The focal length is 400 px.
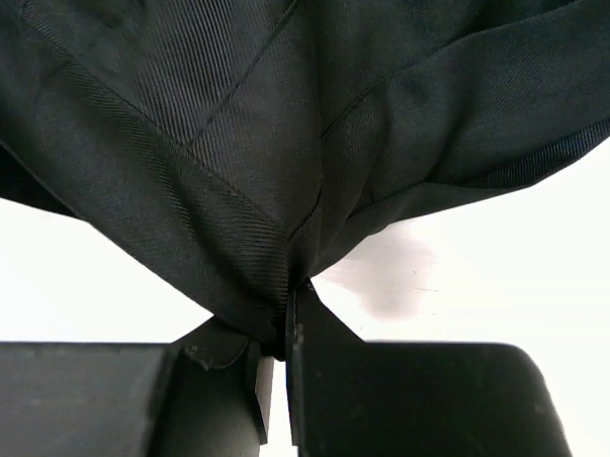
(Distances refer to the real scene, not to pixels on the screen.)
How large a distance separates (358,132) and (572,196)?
0.345 ft

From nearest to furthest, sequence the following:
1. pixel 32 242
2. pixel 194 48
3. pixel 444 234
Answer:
pixel 194 48 → pixel 444 234 → pixel 32 242

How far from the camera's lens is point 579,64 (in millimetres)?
151

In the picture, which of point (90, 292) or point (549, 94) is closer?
point (549, 94)

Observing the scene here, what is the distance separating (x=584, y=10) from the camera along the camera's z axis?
142 millimetres

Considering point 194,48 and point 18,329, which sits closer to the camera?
point 194,48

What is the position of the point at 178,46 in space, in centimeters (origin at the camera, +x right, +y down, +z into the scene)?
(-4.7, -6.8, 14.7)

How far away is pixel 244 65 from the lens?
0.466 ft

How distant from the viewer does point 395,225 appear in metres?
0.200

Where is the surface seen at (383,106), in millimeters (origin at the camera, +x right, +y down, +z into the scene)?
(30, -47, 154)

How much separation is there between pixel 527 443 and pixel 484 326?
0.655 feet

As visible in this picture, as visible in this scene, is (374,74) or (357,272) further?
(357,272)

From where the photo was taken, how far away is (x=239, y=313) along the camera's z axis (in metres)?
0.097

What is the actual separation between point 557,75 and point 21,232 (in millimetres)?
303

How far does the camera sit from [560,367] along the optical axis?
21.0cm

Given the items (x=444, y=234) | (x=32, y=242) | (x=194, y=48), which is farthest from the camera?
(x=32, y=242)

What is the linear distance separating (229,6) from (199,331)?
0.379 feet

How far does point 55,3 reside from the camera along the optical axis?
0.520 feet

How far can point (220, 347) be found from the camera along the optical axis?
0.075 m

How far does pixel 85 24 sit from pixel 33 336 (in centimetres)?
23.3

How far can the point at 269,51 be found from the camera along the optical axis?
142 millimetres

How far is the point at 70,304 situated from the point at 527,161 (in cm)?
28.5

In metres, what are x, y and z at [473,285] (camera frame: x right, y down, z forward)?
(0.087, 0.029, 0.203)
